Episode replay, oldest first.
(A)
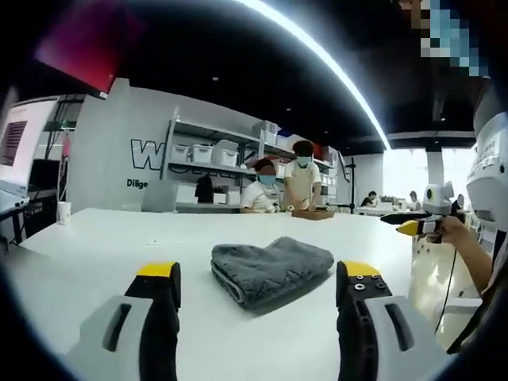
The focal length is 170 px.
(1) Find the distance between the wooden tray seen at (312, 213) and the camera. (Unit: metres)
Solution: 1.3
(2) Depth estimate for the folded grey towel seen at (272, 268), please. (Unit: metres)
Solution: 0.3
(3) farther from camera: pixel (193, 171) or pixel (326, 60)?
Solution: pixel (193, 171)
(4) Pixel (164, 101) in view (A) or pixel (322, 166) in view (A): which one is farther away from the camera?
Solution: pixel (322, 166) in view (A)
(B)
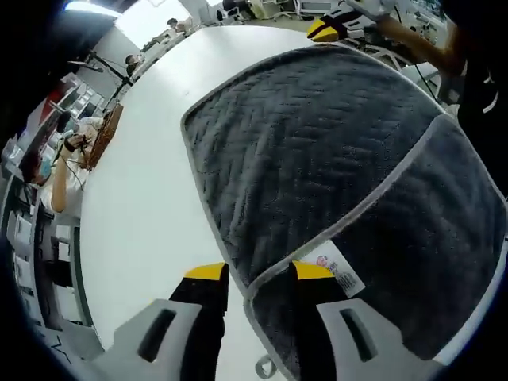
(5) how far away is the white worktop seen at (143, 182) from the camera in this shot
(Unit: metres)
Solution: 0.3
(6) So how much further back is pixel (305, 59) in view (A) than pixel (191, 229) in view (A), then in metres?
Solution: 1.3
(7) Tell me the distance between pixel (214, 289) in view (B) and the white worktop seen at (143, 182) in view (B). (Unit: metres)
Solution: 0.3
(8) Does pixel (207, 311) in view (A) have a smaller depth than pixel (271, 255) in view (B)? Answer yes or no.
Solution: no
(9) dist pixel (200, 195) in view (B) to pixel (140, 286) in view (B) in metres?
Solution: 0.2
